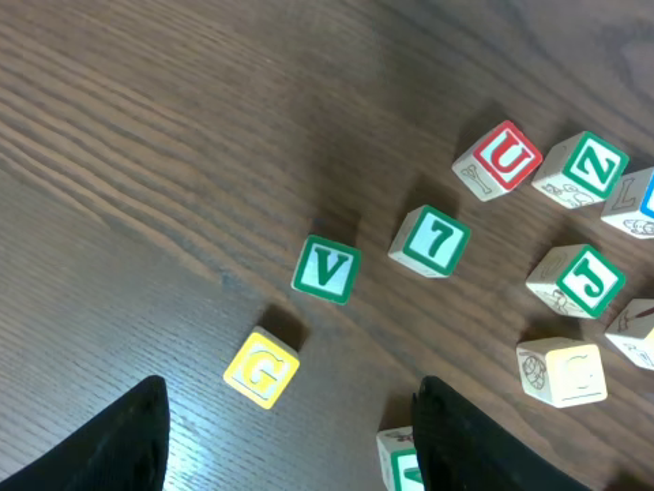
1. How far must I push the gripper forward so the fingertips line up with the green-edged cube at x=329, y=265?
About 134mm.
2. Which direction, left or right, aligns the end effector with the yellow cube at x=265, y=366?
Left, as far as I can tell.
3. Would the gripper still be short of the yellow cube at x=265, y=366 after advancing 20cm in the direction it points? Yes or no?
no
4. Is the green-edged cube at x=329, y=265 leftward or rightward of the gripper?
Looks like right.
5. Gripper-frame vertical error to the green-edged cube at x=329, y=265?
The gripper should go 40mm down.
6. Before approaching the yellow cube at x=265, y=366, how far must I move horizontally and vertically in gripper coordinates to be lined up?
It's 11mm left and 84mm down.
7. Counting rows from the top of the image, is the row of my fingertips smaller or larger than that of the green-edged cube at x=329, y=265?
The row number is larger for the fingertips.
